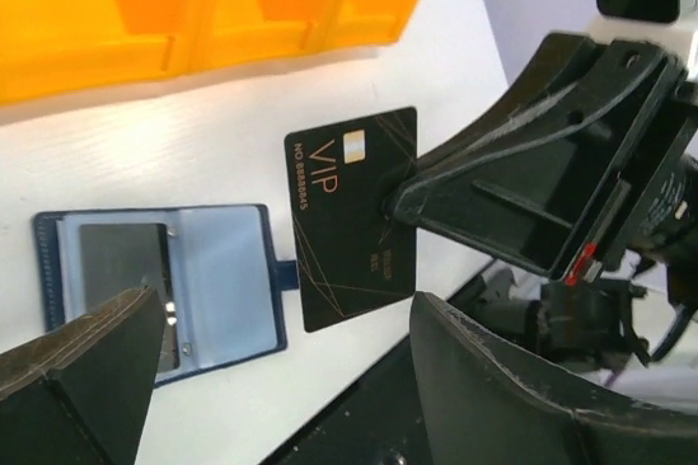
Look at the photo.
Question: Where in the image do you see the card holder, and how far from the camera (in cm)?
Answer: (219, 278), 35 cm

